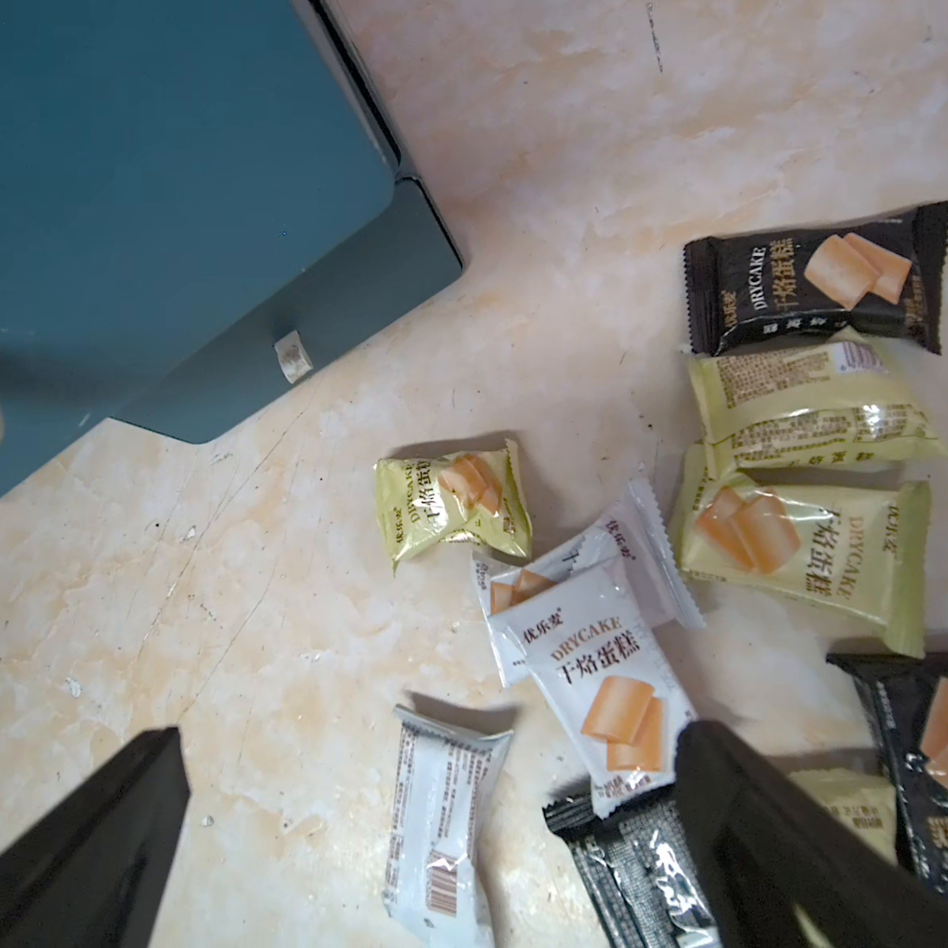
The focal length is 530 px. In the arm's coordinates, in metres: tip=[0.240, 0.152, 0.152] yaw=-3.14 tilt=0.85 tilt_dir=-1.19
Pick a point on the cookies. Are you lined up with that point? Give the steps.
Cookies: pixel (612, 687)
Going straight down, the gripper lands at: (547, 706)
Offset right in the picture ≈ 0.024 m
Offset up in the picture ≈ 0.006 m
Picture right, in the arm's axes = (cos(yaw), sin(yaw)) = (cos(-3.14), sin(-3.14)) = (-1.000, -0.002)
Picture up, in the arm's axes = (-sin(yaw), cos(yaw)) = (0.002, -1.000)
Move = offset right × picture right + offset up × picture up = 0.024 × (-1.000, -0.002) + 0.006 × (0.002, -1.000) = (-0.024, -0.006) m
Goal = tip + move = (0.240, 0.152) + (-0.024, -0.006) = (0.216, 0.146) m
Length of the move = √((-0.024)² + (-0.006)²) = 0.025 m
Lined up (within 0.02 m)? 0.025 ≥ 0.02, so no
